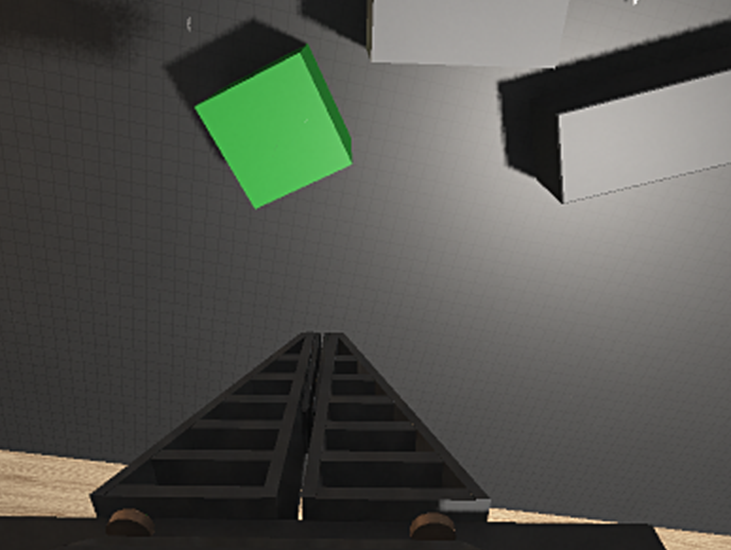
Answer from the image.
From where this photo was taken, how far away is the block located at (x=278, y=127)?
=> 23.0cm.
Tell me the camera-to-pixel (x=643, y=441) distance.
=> 40.3cm.
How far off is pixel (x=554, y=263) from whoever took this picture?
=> 32.6cm.
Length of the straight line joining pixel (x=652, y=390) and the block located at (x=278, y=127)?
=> 32.9cm.
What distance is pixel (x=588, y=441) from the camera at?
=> 40.1cm.
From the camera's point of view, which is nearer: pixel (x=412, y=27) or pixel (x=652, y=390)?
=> Pixel (x=412, y=27).
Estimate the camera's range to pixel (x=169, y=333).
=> 34.1cm.
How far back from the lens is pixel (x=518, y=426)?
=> 39.1cm.
